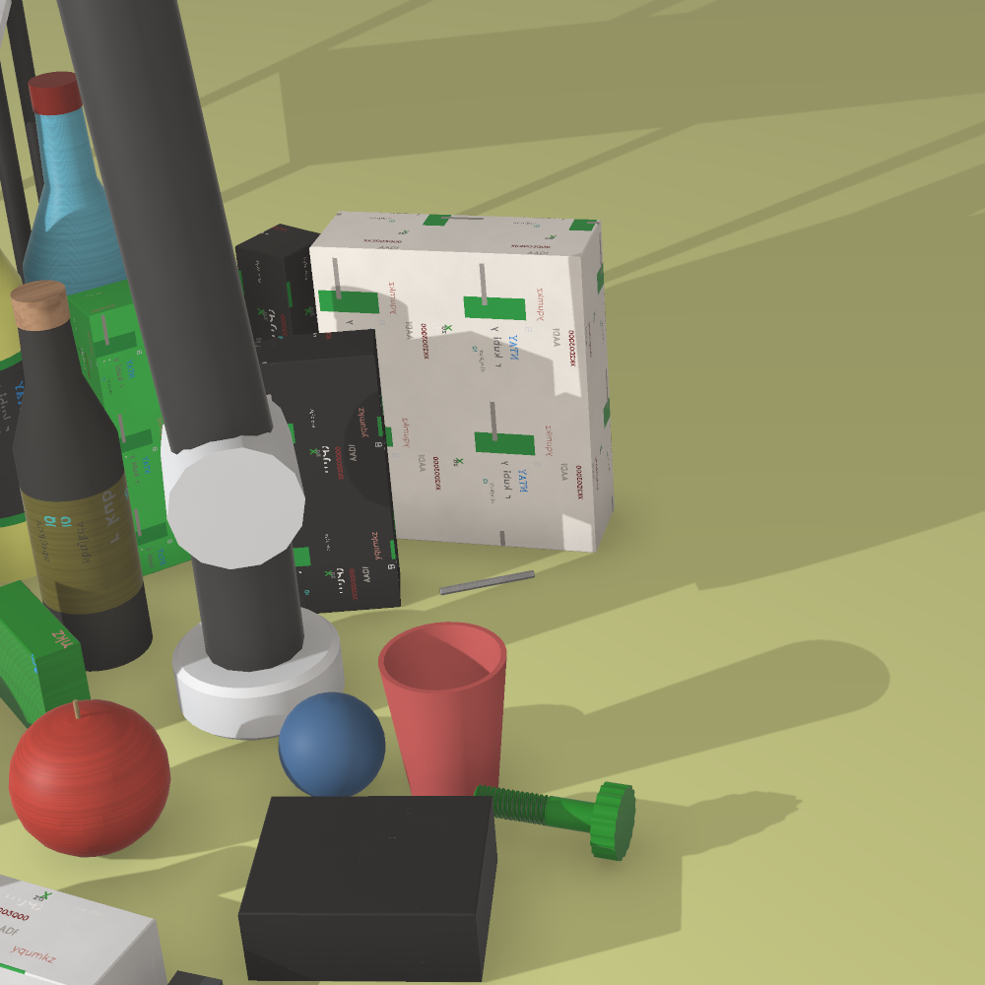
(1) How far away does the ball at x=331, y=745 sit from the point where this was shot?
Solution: Approx. 3.7 ft
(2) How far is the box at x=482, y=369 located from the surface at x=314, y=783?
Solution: Approx. 1.0 ft
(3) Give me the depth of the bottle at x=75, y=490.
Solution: Approx. 4.0 ft
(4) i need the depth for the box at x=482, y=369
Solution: Approx. 4.3 ft
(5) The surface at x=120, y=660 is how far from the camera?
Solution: Approx. 4.2 ft
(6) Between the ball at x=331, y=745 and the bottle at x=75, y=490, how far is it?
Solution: Approx. 0.7 ft
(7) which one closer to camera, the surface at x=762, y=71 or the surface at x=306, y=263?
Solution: The surface at x=306, y=263
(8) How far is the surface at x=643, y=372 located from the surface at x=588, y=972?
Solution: Approx. 2.1 ft
